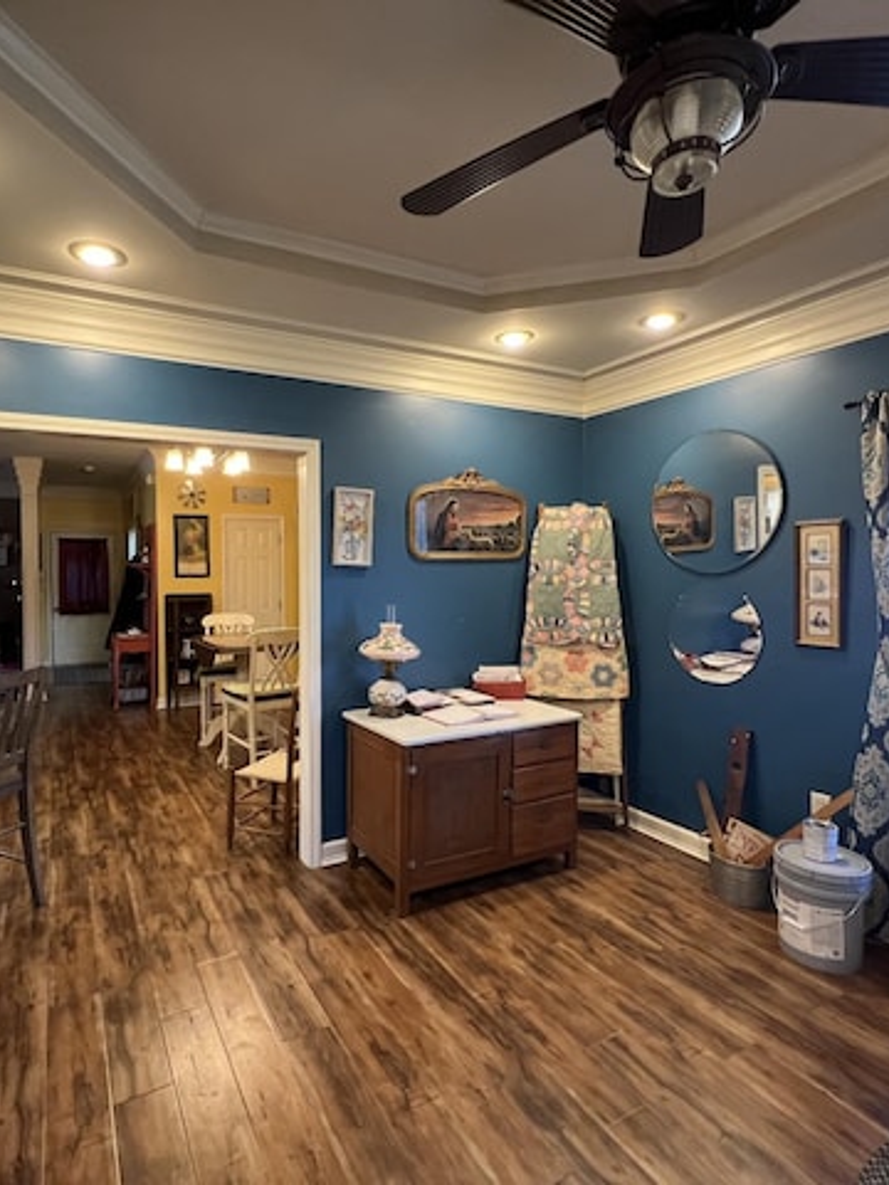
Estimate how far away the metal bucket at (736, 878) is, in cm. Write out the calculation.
Opposite edges: (708, 881), (771, 881)
Physical size ≈ 26.6 cm
Size in the image = 771 − 708 = 63 px
Focal length ≈ 660 px
Distance = focal length × physical size / size in the image = 660 × 26.6 / 63 = 278.7 cm
